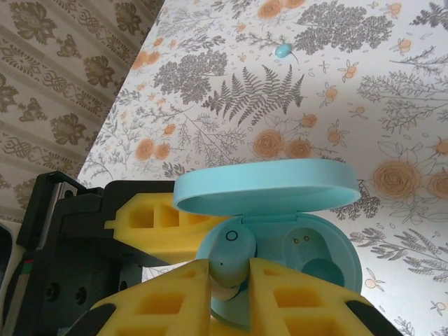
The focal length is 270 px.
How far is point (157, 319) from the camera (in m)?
0.058
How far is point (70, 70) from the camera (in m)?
0.539
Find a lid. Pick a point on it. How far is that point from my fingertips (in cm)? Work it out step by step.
Where the fingertips would meet: at (229, 271), depth ≈ 9.3 cm
Lid: at (282, 187), depth ≈ 7.0 cm
Forward = object depth - fingertip depth = 7.0 - 9.3 = -2.3 cm
Right of the fingertips ≈ 1.3 cm
Down from the fingertips ≈ -3.1 cm
Straight-line distance = √(forward² + right² + down²) = √((-2.3)² + 1.3² + (-3.1)²) = 4.1 cm
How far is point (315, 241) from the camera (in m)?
0.099
